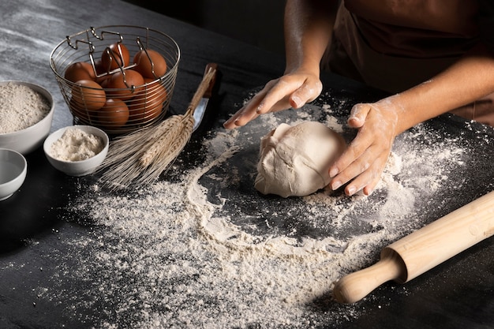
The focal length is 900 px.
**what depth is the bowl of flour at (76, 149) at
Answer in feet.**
~4.3 ft

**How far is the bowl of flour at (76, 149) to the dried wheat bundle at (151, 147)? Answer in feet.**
~0.3 ft

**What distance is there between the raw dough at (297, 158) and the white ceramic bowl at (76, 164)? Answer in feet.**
~1.0 ft

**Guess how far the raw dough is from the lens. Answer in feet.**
~4.1 ft

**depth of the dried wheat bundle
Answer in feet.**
~4.3 ft

